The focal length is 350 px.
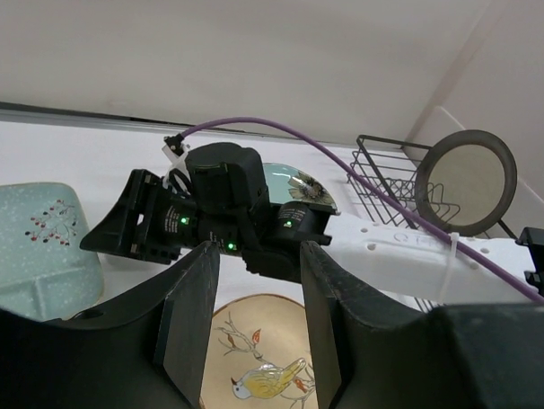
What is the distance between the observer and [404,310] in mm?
74

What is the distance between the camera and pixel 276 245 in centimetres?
34.6

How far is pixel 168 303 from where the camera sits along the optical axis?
8.1cm

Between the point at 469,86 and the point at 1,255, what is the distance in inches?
40.06

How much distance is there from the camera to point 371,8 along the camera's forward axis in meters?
0.717

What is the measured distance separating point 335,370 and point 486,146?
0.740 metres

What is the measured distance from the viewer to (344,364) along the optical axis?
0.062 meters

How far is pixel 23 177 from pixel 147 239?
26.5 cm

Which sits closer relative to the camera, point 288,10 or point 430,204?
point 288,10

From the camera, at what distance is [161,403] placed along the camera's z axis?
0.251 feet

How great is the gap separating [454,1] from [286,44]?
400 mm

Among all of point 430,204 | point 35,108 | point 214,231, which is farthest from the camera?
point 430,204

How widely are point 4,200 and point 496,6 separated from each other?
1.048 metres

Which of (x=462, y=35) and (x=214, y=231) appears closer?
(x=214, y=231)

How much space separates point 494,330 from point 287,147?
0.799 metres

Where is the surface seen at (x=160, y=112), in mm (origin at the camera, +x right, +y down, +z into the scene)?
(-230, -188, 721)

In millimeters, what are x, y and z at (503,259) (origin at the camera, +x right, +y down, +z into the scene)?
(198, 47, 298)

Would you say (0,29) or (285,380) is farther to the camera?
(0,29)

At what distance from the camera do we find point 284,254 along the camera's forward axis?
337 mm

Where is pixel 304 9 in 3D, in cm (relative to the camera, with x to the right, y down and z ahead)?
(6.3, -37.3, 67.2)

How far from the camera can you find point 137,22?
0.590 m

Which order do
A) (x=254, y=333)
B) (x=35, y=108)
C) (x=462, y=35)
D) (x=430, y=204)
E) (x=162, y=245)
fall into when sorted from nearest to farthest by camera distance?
(x=162, y=245) < (x=254, y=333) < (x=35, y=108) < (x=430, y=204) < (x=462, y=35)

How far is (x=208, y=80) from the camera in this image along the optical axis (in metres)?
0.708
